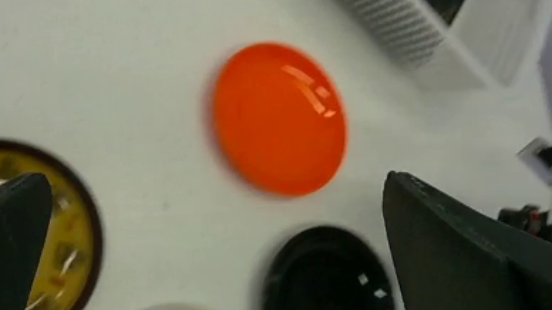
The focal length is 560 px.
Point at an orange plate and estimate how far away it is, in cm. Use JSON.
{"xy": [279, 114], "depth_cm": 52.9}
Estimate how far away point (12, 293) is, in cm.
12.5
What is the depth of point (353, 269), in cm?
52.1
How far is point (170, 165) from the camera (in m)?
0.463
